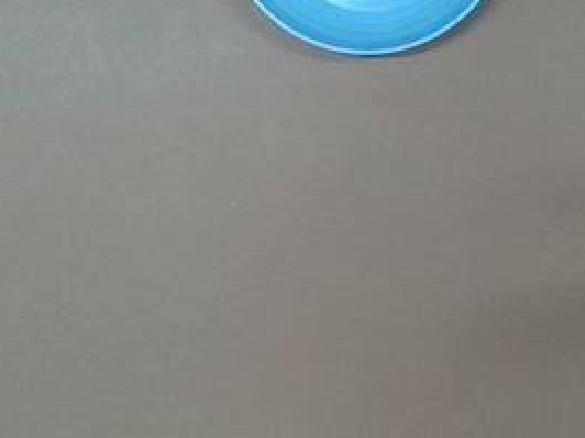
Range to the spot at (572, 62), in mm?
588 mm
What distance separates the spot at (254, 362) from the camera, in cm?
65.1 cm
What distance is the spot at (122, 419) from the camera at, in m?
0.672 m
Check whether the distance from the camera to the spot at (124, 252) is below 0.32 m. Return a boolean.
false
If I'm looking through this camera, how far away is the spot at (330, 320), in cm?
63.9 cm
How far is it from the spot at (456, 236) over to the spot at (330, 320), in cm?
11.3 cm
